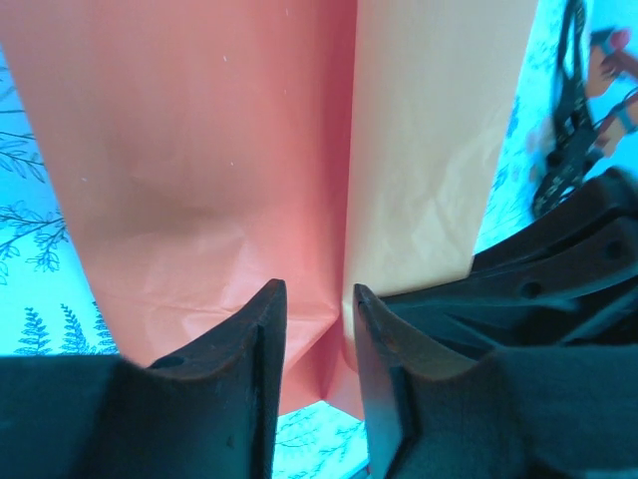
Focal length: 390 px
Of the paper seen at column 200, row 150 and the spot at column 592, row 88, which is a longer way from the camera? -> spot at column 592, row 88
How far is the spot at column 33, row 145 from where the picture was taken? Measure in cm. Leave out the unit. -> 15.9
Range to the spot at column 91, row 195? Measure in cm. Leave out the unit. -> 16.6
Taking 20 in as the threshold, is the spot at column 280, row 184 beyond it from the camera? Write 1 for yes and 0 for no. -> 0
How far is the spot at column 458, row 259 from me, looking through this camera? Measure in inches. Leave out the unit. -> 7.0
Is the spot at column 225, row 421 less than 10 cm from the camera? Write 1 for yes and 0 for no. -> 1
